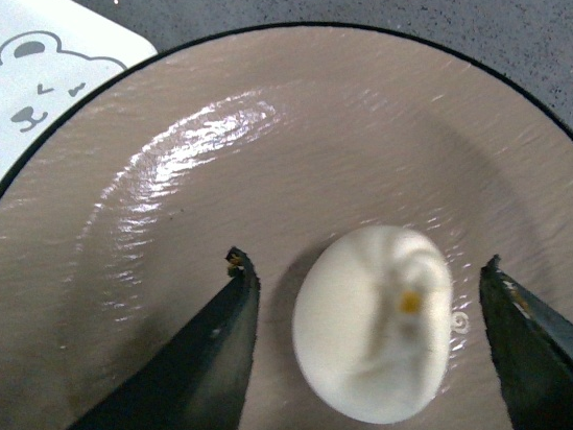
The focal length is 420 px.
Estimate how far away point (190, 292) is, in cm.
14.9
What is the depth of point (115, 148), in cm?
16.2
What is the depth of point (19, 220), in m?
0.14
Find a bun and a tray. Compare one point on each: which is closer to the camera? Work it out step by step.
Bun: pixel (371, 321), depth ≈ 11.4 cm
Tray: pixel (42, 72), depth ≈ 24.4 cm
Depths: 11.4 < 24.4
Closer: bun
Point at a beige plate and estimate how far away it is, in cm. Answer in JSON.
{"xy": [306, 124], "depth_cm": 18.3}
